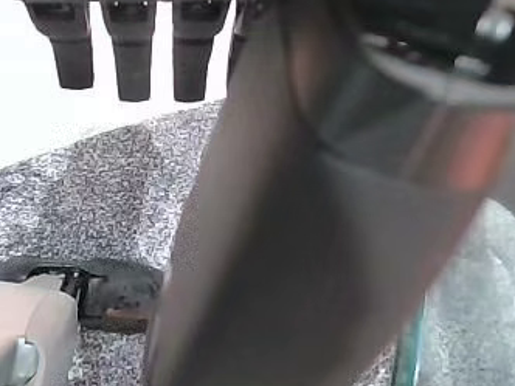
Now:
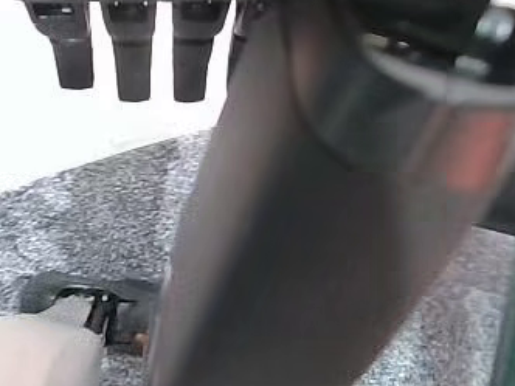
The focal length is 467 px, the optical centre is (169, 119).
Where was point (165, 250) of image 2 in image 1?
[134, 230]
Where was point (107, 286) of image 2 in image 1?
[78, 264]
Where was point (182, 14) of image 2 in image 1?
on the gripper
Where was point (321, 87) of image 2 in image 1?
on the gripper
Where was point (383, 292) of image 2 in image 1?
on the gripper
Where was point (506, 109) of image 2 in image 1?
on the gripper
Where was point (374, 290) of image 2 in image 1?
on the gripper
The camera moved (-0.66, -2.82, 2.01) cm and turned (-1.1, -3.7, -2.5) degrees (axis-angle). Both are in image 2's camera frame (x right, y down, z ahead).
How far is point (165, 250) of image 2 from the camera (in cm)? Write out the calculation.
In image 1: (134, 230)
Lens distortion: small
Without the rotation = (134, 230) rotated by (1.1, 3.7, 2.5) degrees = (160, 219)
Shift in y = 219 − 250 = -31 px
Pixels from centre = 219 − 119 = 100 px
Depth = (focal length × move down − pixels from centre × move ahead) ÷ shift = (467 × (-2.82) − 100 × 2.01) ÷ (-31) = (-1316.94 − 201) ÷ (-31) = -1517.94 ÷ (-31) = 49.0 cm
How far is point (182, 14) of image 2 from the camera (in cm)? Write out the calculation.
In image 1: it moves with the camera, so can't triangulate
Estimated depth ≈ 13.9 cm
